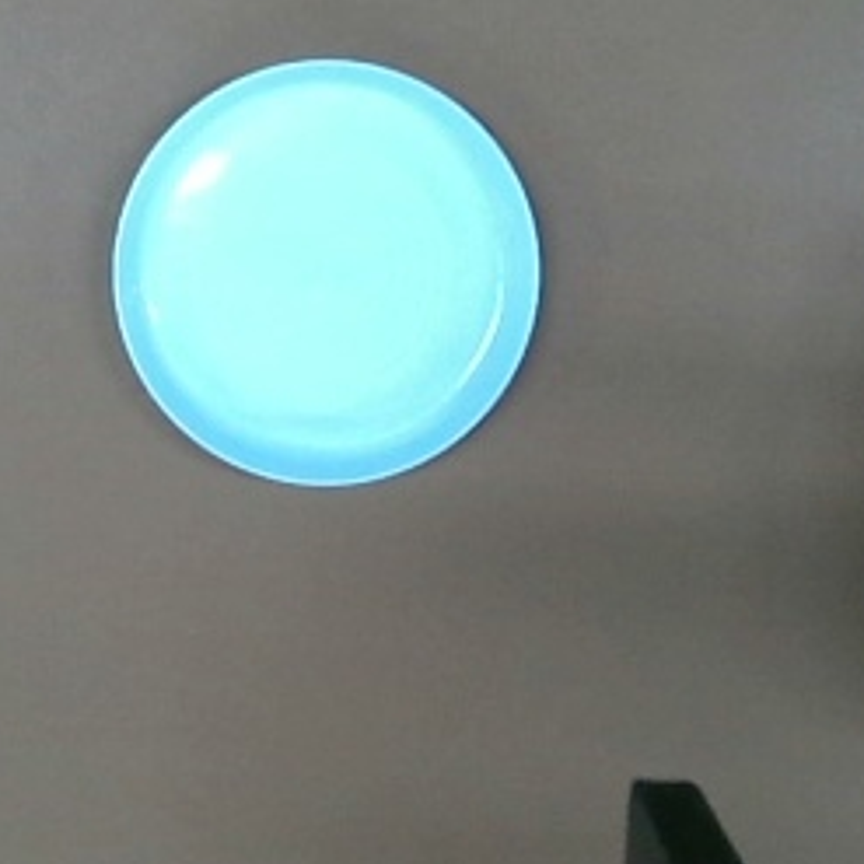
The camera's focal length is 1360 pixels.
Question: Hey, how wide's the light blue plate?
a: 35 cm b: 18 cm
Answer: b

